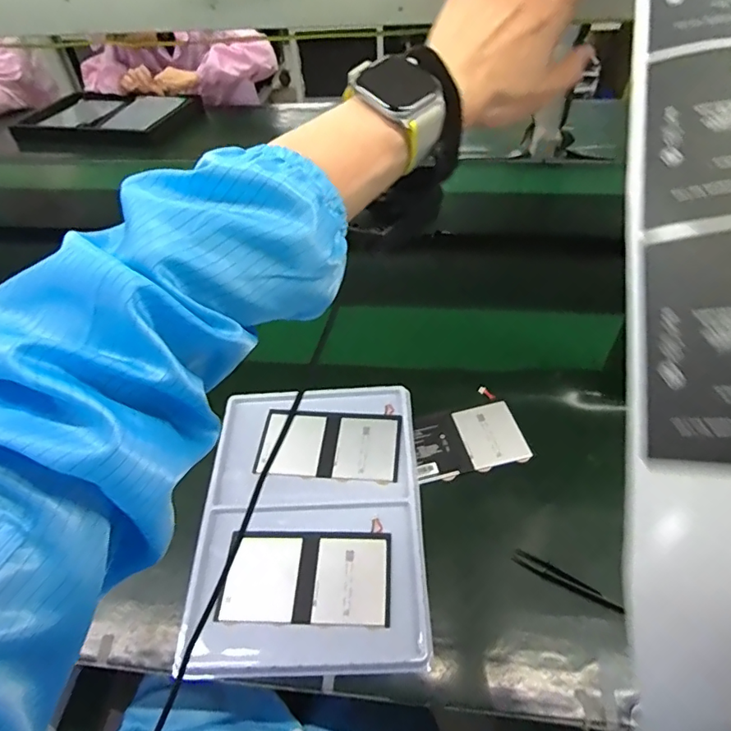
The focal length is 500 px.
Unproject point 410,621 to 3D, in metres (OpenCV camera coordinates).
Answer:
(0.044, 0.249, 0.486)

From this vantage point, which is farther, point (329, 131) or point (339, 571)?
point (339, 571)

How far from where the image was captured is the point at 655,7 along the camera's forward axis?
20.8 centimetres

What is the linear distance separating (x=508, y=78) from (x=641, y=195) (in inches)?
7.42

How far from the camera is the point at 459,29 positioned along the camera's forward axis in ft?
1.035

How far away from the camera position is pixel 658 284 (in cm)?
17.4

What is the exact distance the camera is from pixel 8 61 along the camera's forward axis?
147.7cm

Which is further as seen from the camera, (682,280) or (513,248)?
(513,248)

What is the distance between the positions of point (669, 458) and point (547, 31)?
0.304 meters

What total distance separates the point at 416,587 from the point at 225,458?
0.271 meters

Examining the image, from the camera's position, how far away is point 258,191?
0.240 metres

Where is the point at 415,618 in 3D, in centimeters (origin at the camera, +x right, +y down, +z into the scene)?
(4.8, 24.6, 48.7)

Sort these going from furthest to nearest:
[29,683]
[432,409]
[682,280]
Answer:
[432,409] > [29,683] > [682,280]

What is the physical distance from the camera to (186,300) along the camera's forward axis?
225 mm

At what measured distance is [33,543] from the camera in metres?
0.191

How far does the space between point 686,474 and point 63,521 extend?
224 millimetres

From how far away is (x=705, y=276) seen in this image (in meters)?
0.164

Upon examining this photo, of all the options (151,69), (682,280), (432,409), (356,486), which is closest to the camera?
(682,280)

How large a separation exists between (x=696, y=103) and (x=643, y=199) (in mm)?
41

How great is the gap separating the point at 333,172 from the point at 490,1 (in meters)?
0.172

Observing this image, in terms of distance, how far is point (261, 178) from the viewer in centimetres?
23.7

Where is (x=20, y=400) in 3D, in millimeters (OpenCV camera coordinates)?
(-139, 14, 201)
